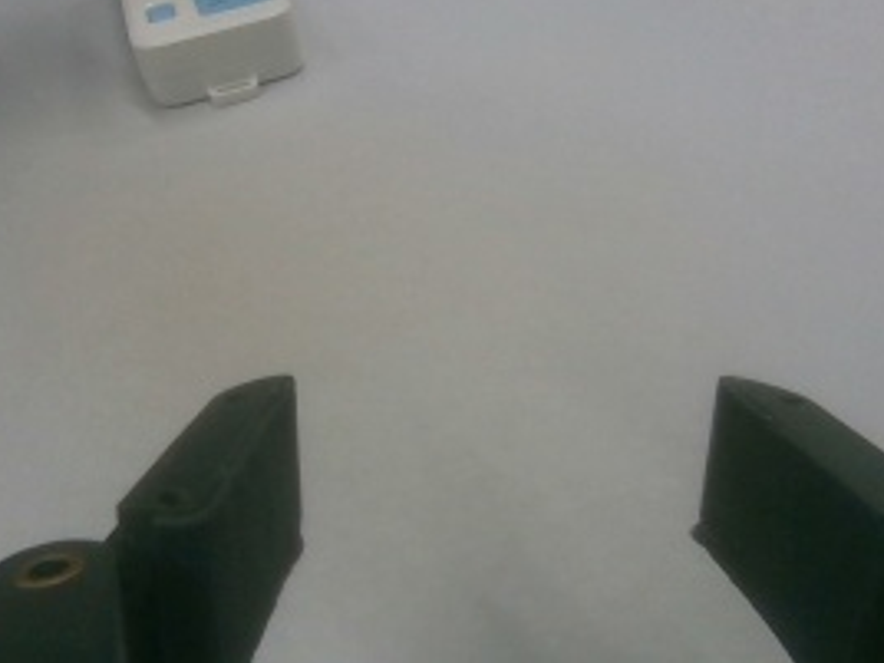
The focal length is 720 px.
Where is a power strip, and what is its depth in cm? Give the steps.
Location: (212, 34)
Edge pixels: (130, 44), (298, 44)
Size in pixels = 298 - 130 = 168 px
True size ≈ 7.1 cm
Distance = focal length · true size / size in pixels = 720 · 7.1 / 168 = 30.4 cm
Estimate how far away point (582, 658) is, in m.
0.17
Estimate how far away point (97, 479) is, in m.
0.21
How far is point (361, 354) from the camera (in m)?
0.23
